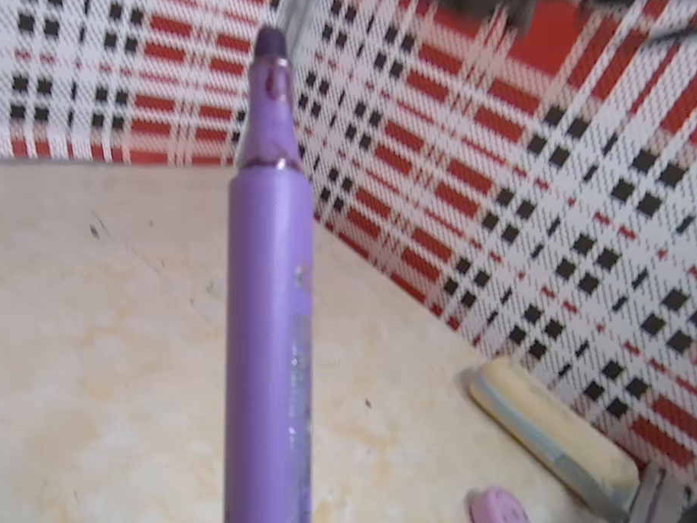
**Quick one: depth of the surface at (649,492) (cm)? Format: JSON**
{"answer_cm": 60.2}

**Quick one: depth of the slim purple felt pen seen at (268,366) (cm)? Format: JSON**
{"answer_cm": 7.5}

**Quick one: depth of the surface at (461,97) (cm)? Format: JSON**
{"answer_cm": 75.7}

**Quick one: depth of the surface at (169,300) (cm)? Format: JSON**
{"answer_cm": 49.5}

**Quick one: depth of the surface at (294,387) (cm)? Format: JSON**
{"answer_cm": 7.6}

